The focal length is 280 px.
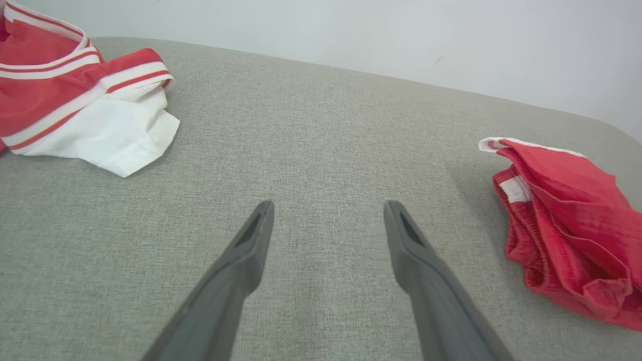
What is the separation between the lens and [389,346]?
16.2 cm

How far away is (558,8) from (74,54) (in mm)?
799

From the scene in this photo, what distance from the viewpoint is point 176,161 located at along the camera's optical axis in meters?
0.215

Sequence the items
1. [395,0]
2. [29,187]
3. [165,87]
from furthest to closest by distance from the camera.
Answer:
[395,0], [165,87], [29,187]

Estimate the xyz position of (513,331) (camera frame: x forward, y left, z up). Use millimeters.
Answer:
(183, -132, -104)

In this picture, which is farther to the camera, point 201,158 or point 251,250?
point 201,158

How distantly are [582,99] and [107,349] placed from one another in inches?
39.85

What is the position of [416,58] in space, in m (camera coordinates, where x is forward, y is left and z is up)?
(0.592, -0.205, 0.264)

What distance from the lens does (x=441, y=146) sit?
0.293 meters

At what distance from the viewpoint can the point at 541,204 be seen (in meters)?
0.202

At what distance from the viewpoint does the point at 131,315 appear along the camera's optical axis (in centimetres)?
14.8

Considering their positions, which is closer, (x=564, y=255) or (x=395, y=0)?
(x=564, y=255)

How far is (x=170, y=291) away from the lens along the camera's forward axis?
0.518 feet

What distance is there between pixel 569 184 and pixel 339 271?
18.2 cm

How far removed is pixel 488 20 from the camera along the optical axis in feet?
1.789

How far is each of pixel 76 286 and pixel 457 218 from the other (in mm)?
264

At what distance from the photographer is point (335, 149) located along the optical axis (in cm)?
25.5

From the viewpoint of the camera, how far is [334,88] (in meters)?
0.346

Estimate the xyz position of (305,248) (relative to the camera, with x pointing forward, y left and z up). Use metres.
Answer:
(0.187, 0.011, -0.046)

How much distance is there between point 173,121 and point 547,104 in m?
0.858

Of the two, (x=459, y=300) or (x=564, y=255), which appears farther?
(x=564, y=255)

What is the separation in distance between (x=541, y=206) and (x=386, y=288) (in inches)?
5.26

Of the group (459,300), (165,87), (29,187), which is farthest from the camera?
(165,87)
